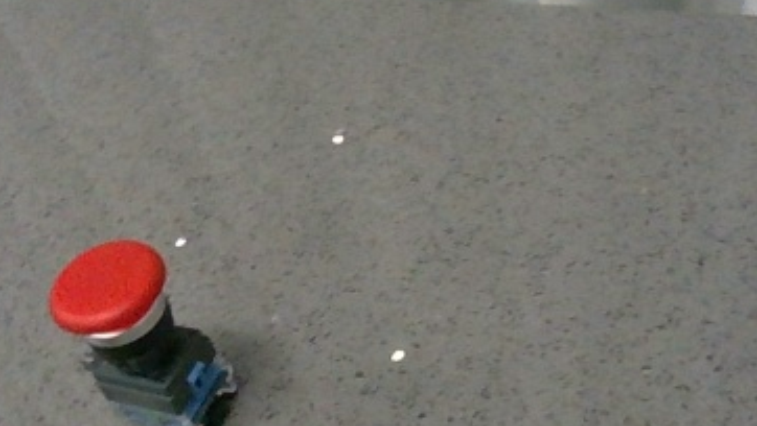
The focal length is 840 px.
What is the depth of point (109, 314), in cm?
25.5
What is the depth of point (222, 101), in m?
0.475
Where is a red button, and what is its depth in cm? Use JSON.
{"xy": [109, 285], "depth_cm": 26.3}
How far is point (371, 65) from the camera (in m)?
0.474
